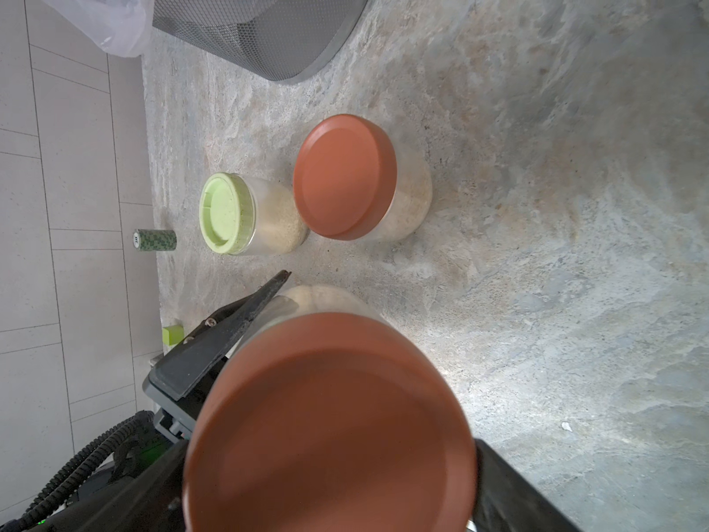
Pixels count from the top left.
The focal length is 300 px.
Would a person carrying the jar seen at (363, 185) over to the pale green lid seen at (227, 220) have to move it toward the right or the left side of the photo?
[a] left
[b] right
[a]
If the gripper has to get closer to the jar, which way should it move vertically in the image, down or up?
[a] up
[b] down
[a]
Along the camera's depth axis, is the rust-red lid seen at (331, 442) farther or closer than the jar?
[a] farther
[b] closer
[b]
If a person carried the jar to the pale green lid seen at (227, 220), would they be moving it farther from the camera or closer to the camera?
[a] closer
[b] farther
[b]
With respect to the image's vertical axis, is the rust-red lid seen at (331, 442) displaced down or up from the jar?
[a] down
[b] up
[a]
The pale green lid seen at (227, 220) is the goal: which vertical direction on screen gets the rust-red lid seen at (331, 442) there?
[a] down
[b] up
[b]
